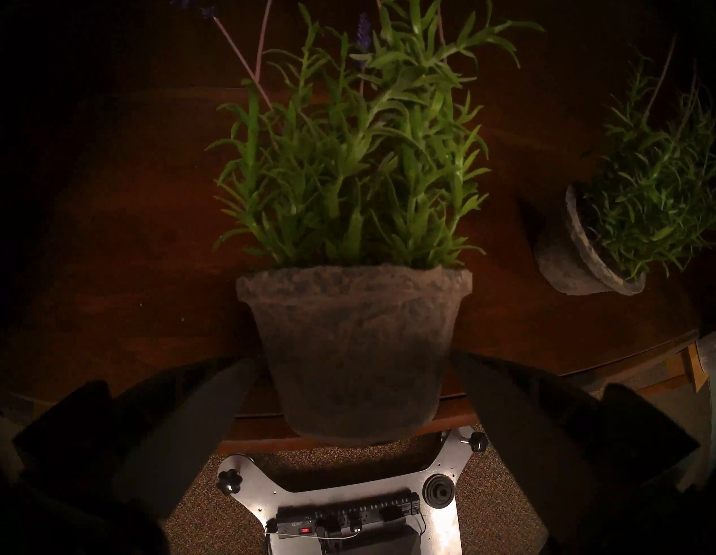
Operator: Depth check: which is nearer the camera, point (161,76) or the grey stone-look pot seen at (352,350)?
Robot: grey stone-look pot seen at (352,350)
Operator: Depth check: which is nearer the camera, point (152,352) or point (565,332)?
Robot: point (152,352)
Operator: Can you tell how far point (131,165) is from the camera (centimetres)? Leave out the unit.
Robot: 18.2
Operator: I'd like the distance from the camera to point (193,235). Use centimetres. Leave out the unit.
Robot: 16.9
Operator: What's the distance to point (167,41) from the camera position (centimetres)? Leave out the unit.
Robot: 18.5
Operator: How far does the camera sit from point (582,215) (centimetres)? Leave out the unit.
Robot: 18.0
